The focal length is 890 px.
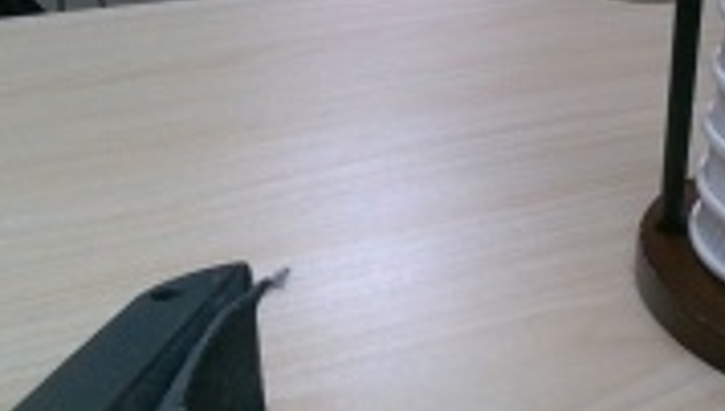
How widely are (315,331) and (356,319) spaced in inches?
0.42

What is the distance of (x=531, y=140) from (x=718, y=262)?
11.7 centimetres

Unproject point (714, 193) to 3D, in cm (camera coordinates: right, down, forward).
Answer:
(8.7, -0.3, 20.8)

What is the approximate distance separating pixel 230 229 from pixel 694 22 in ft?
0.47

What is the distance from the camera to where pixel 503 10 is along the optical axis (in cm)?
46.2

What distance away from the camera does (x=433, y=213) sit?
273 millimetres

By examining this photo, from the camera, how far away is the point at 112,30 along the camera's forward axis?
45.0cm

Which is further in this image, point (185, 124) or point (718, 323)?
point (185, 124)

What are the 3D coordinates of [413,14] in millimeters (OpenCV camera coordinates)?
(28, -98, 461)

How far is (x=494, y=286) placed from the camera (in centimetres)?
23.5

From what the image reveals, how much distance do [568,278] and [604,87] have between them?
148 mm

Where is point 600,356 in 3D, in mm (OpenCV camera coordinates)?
(57, 36, 205)

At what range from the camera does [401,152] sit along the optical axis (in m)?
0.31

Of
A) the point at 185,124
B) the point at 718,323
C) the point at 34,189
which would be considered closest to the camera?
the point at 718,323

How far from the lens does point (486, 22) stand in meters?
0.44

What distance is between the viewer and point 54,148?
1.083 ft

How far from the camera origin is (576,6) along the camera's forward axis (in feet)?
1.54

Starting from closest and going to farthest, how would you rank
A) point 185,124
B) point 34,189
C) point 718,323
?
1. point 718,323
2. point 34,189
3. point 185,124

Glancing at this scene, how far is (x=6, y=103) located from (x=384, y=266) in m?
0.20

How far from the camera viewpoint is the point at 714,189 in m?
0.21

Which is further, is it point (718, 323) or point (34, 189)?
point (34, 189)

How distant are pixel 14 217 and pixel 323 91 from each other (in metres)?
0.13
